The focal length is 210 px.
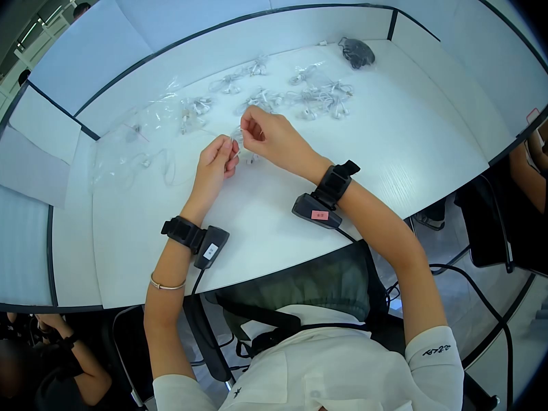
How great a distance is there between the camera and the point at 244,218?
0.33m

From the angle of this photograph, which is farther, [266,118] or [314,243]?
[314,243]

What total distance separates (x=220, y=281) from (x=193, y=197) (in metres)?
0.14

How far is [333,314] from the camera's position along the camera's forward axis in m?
0.35

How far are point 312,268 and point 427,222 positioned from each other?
696 mm

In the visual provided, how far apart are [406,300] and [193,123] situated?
0.49 metres

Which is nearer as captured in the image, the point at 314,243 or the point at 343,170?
the point at 343,170

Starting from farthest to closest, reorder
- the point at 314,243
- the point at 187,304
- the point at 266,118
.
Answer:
the point at 187,304 > the point at 314,243 > the point at 266,118

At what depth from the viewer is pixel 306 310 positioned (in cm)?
36.1

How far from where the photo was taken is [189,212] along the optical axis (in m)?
0.29

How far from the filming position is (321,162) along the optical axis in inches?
10.91

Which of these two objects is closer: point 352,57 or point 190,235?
point 190,235

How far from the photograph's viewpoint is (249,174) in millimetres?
349

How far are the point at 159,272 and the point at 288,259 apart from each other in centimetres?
19.8

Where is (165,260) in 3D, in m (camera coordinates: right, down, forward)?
(-0.160, 0.082, 0.277)

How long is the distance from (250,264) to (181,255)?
0.351 feet

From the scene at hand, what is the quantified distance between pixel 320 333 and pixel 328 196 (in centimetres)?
22.7

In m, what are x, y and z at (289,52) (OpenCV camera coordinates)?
(0.045, -0.388, 0.429)

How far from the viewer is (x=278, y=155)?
0.28 metres

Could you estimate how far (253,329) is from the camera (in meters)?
0.38

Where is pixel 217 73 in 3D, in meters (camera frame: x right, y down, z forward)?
(-0.132, -0.322, 0.426)

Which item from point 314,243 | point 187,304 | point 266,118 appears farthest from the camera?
point 187,304

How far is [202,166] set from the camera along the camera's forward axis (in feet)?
0.95
